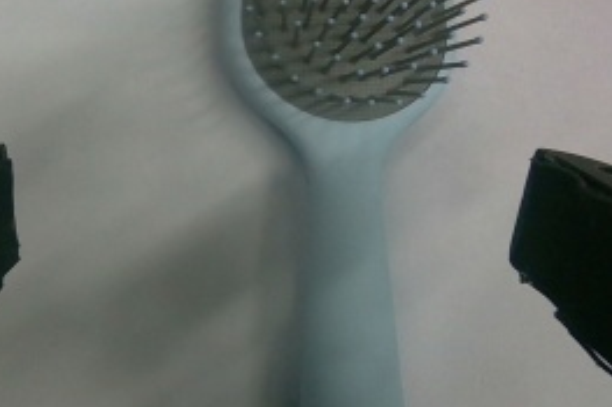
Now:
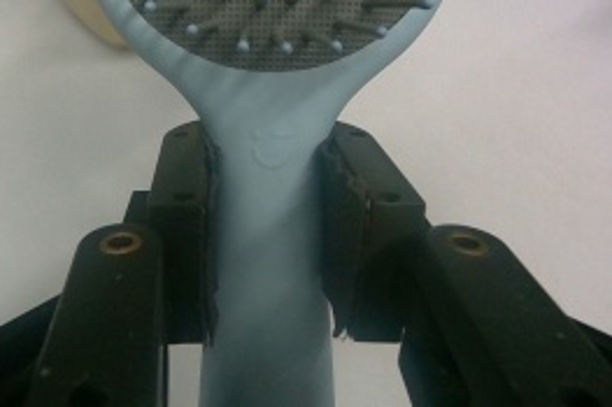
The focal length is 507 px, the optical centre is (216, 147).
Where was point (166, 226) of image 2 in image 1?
on the gripper
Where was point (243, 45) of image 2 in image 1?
moved
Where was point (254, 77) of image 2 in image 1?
moved
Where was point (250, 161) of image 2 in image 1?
moved
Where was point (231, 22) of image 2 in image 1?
moved
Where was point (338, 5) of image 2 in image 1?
moved
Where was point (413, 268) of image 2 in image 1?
on the gripper
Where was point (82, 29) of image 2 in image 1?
out of view
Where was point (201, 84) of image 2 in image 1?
moved
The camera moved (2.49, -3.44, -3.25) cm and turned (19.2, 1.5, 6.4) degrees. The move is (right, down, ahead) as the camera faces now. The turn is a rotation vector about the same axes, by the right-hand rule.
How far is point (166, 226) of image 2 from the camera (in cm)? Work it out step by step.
Match in image 1: it moves with the camera, so can't triangulate
Estimated depth ≈ 7.3 cm
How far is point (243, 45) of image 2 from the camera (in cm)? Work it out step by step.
Match in image 1: it moved, so can't triangulate
Estimated depth ≈ 8.4 cm
